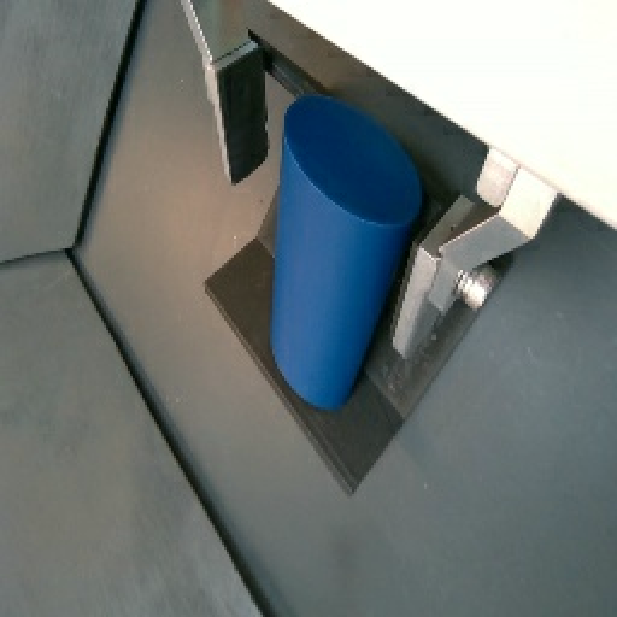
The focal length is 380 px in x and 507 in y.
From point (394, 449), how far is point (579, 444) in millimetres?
83

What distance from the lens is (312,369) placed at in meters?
0.168

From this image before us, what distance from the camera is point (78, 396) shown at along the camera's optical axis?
0.308m

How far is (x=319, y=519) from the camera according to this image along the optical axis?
9.21 inches

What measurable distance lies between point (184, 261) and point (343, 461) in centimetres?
16.7

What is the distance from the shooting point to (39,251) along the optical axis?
354mm

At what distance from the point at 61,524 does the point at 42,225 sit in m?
0.199

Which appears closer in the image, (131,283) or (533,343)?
(533,343)

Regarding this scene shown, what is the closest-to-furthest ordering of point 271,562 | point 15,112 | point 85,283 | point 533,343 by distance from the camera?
point 533,343 < point 271,562 < point 15,112 < point 85,283

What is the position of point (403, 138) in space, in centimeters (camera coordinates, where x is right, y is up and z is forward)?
(5.2, 6.5, 19.0)

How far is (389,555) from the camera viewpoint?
21.1 centimetres

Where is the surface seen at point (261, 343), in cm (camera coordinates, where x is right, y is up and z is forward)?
(-2.2, -1.4, 20.5)

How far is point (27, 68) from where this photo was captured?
0.290m

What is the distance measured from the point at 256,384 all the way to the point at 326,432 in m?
0.078

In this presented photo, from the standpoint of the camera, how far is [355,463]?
7.19 inches

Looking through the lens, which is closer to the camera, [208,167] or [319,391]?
[319,391]

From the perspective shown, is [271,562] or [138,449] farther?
[138,449]

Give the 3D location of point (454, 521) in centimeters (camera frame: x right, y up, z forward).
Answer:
(7.8, -8.2, 19.0)

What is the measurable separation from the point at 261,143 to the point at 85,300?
263mm

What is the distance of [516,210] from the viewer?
0.289 ft

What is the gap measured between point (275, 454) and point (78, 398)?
0.582 ft

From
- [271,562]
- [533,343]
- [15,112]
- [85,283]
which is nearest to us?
[533,343]

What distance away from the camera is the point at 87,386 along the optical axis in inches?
12.23
